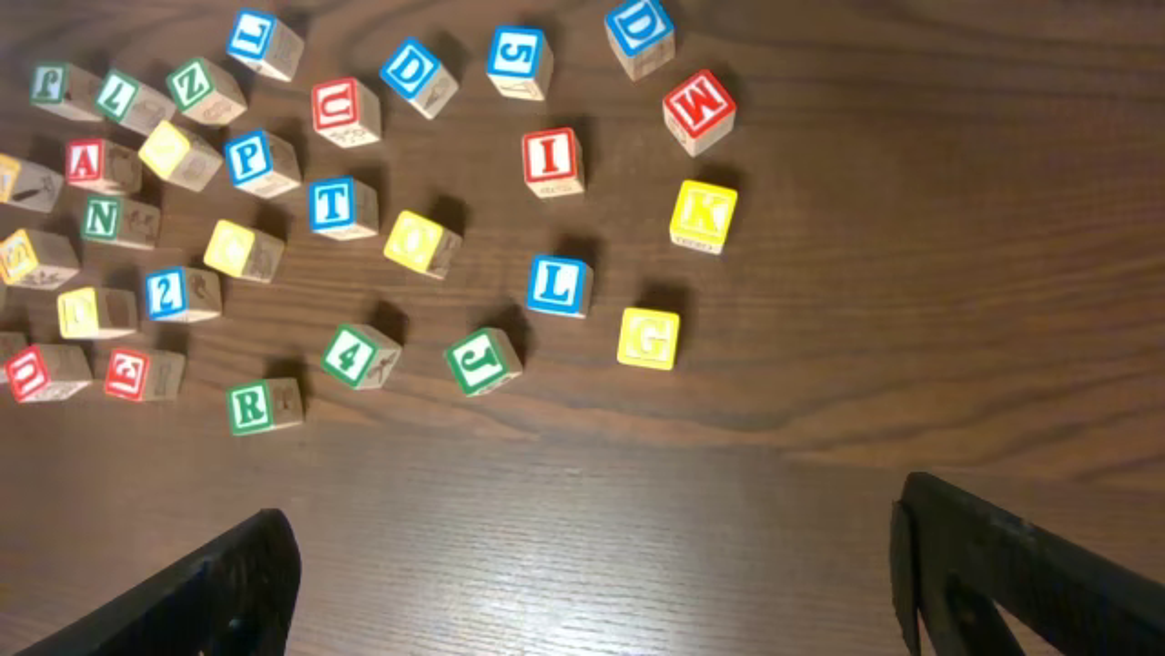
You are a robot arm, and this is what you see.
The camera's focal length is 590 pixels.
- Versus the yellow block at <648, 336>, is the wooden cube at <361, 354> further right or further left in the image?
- left
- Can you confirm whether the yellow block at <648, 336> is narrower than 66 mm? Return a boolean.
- true
